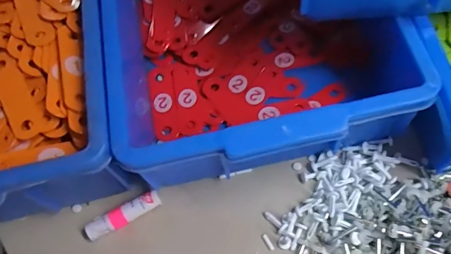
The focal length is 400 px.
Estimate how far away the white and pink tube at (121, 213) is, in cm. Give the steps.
Opposite edges: (84, 237), (158, 196)
Actual size ≈ 7.4 cm
Size in pixels = √((158 − 84)² + (237 − 196)²) = 85 px
Distance from the camera = focal length × actual size ÷ size in pixels = 400 × 7.4 ÷ 85 = 34.8 cm
